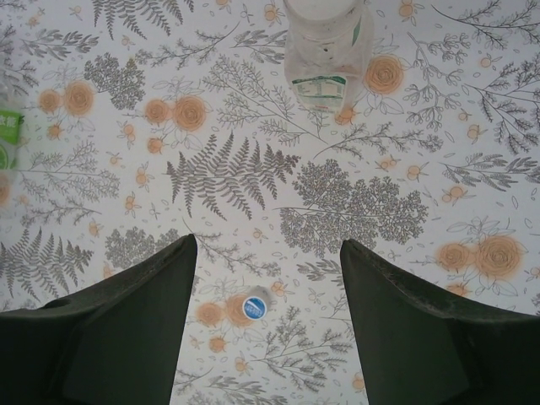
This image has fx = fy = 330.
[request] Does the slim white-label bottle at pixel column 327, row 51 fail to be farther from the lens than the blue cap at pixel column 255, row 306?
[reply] yes
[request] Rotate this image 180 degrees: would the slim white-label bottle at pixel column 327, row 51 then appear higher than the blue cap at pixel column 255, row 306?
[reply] no
